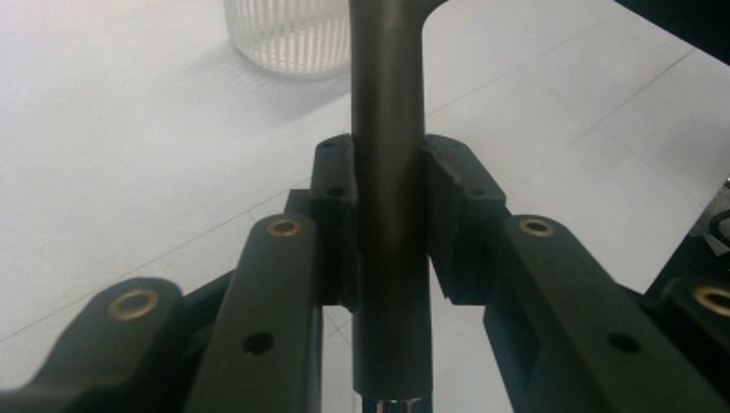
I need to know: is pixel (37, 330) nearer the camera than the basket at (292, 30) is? yes
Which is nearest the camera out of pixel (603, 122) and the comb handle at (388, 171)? the comb handle at (388, 171)
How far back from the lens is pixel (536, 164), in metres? 0.318 metres
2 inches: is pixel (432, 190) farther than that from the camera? yes
